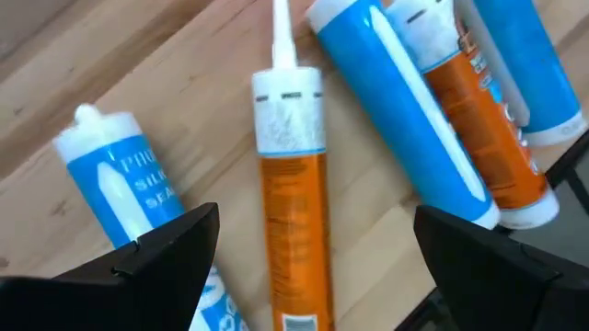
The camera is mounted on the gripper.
[request] To put the short blue tube at the image centre by sliding the object itself, should it move left or right?
[reply] right
[request] After a vertical cut through the gripper's center, which piece, left or right, should I keep to hold on to the long blue cartridge at x=399, y=101?
[reply] right
[request] If the image were mirrored left-to-right, which side would the long blue cartridge at x=399, y=101 be on relative to the short blue tube, left or right?
[reply] left
[request] If the photo is cropped starting at the upper edge, would the long blue cartridge at x=399, y=101 be removed before the short blue tube?
[reply] yes
